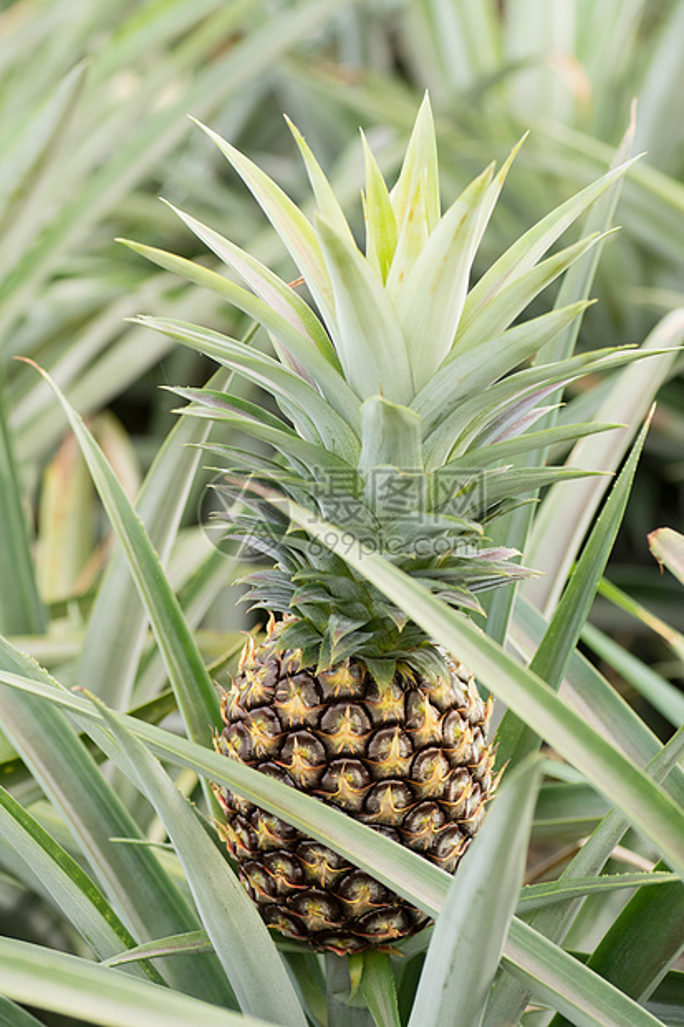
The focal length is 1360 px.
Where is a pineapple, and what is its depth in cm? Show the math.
Position in the image: (393, 491)
Endpoints: (333, 948), (426, 100)
Apparent size = sqrt((426 - 333)^2 + (948 - 100)^2) = 853 px
True size: about 33.1 cm
Distance = focal length * true size / apparent size = 1360 * 33.1 / 853 = 52.8 cm
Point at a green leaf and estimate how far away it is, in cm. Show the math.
Position in the image: (151, 590)
Endpoints: (42, 371), (207, 742)
Apparent size = sqrt((207 - 42)^2 + (742 - 371)^2) = 406 px
True size: about 17.4 cm
Distance = focal length * true size / apparent size = 1360 * 17.4 / 406 = 58.3 cm
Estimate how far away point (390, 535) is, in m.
0.527
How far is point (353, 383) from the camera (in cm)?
52.1
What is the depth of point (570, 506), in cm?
67.2
